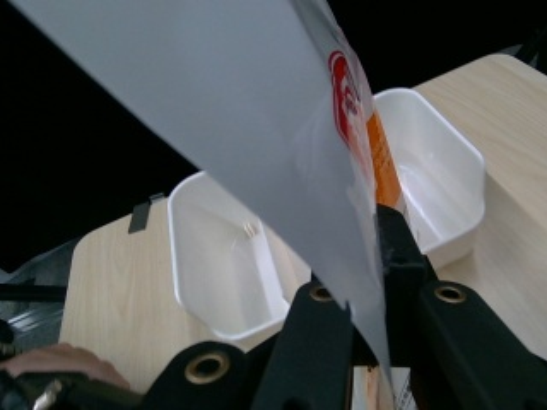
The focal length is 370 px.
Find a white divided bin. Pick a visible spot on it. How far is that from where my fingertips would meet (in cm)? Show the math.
Where the fingertips would meet: pixel (357, 226), depth ~ 11.2 cm
White divided bin: pixel (438, 159), depth ~ 33.0 cm
Forward = object depth - fingertip depth = 33.0 - 11.2 = 21.8 cm
Right of the fingertips ~ 8.9 cm
Down from the fingertips ~ -4.6 cm
Straight-line distance = sqrt(forward**2 + right**2 + down**2) = sqrt(21.8**2 + 8.9**2 + (-4.6)**2) = 24.0 cm
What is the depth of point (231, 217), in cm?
37.1
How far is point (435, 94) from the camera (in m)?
0.466
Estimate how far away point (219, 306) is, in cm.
30.3
